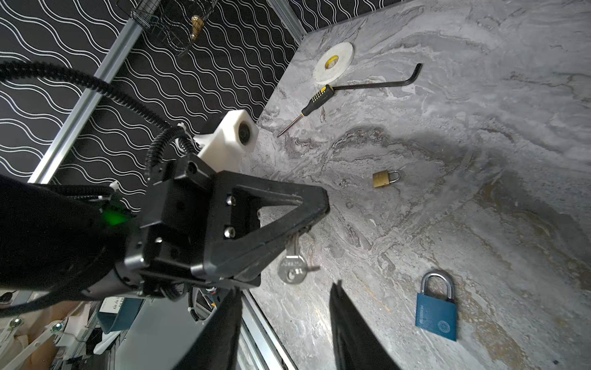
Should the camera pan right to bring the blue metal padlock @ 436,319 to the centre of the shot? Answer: Yes.
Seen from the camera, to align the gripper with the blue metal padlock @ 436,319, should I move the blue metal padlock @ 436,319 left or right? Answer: Left.
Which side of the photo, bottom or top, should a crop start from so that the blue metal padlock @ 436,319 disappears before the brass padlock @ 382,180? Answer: Bottom.
